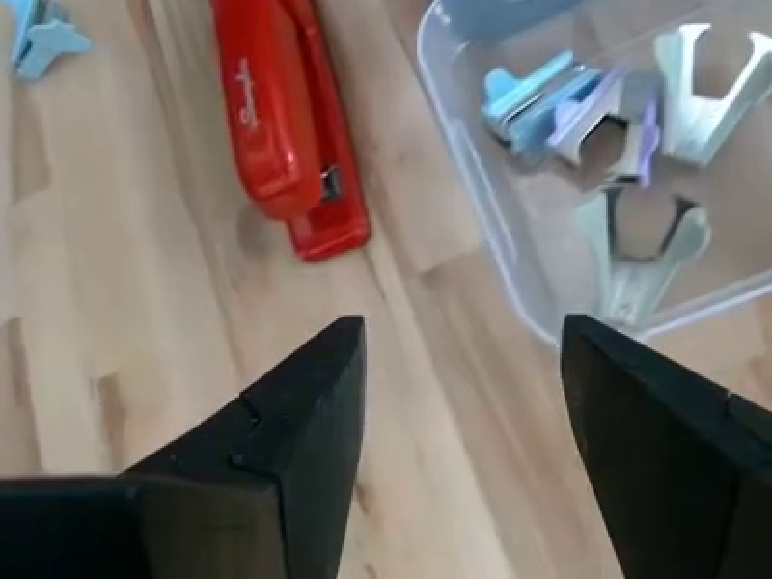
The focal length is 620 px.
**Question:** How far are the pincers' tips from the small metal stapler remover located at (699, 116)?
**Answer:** 187 mm

